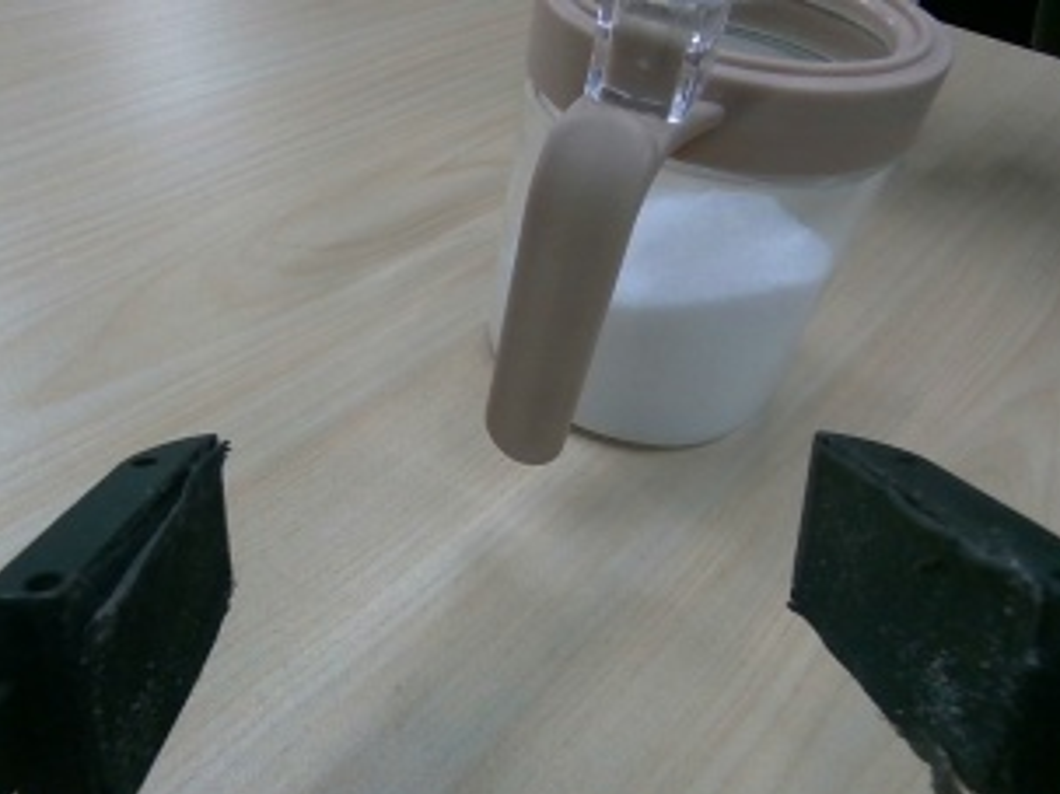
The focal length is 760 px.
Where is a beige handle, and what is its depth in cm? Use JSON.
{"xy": [606, 148], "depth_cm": 11.6}
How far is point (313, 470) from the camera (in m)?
0.180
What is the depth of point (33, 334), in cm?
20.3
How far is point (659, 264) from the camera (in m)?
0.153
